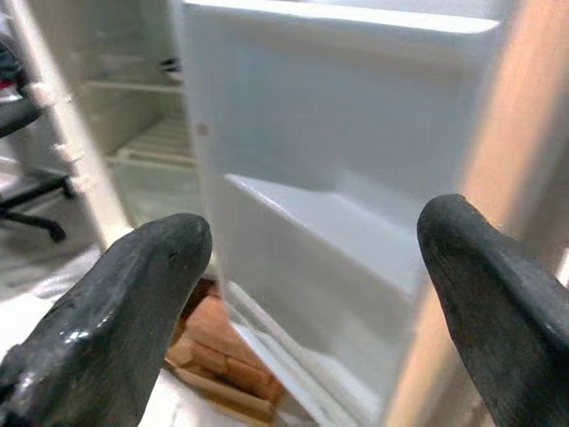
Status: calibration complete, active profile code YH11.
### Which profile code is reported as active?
YH11

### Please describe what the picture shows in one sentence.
Two dark gripper fingers are positioned in front of an open refrigerator, with its white inner door facing the camera and part of an office chair visible in the background.

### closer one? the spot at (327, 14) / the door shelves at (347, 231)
the spot at (327, 14)

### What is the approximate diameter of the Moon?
About 3,475 kilometres

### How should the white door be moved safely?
Swing it gently by its edge.

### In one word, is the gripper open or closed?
Open

